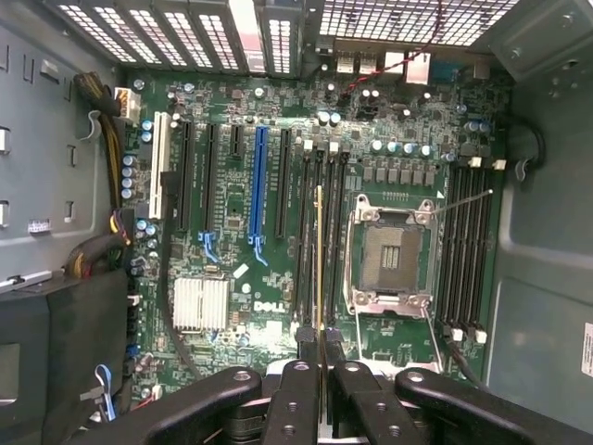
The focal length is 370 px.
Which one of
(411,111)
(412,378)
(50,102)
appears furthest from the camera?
(411,111)

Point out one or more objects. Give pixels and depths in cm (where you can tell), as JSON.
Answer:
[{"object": "green motherboard", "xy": [233, 269], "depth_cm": 31.3}, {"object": "empty processor socket", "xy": [389, 255], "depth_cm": 31.2}, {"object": "ram", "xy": [320, 259]}]

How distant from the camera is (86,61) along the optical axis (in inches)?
10.06

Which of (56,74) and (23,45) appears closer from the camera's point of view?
(23,45)

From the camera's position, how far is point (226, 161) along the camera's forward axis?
1.010 ft

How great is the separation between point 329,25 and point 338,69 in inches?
1.66

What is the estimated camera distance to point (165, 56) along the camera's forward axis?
274 mm

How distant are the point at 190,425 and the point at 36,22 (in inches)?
9.37

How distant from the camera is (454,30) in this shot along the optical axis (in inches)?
9.65

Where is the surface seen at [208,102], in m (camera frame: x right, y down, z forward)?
(-0.072, -0.104, 0.305)

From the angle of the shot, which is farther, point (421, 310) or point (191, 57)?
point (421, 310)

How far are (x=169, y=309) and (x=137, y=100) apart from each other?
17.6cm

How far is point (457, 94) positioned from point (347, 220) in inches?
5.57

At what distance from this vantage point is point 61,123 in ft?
0.77

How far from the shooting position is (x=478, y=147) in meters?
0.31

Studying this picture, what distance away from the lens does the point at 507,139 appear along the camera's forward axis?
0.31 meters

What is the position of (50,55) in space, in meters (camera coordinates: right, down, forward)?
(-0.149, -0.105, 0.219)

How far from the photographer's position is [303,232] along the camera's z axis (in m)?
0.31
